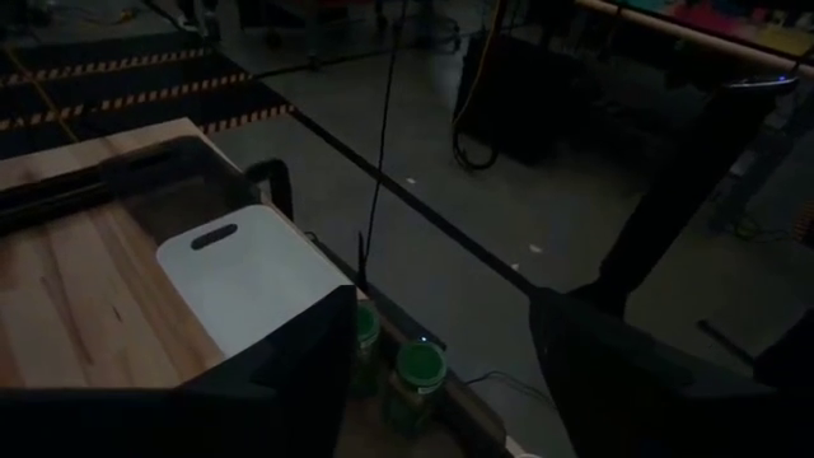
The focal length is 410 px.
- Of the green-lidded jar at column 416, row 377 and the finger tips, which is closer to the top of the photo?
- The finger tips.
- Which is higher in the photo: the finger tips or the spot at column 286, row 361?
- The finger tips.
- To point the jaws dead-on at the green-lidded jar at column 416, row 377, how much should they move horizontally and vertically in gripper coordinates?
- 5 mm to the left; 181 mm down.
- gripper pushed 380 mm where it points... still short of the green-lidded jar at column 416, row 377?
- No.
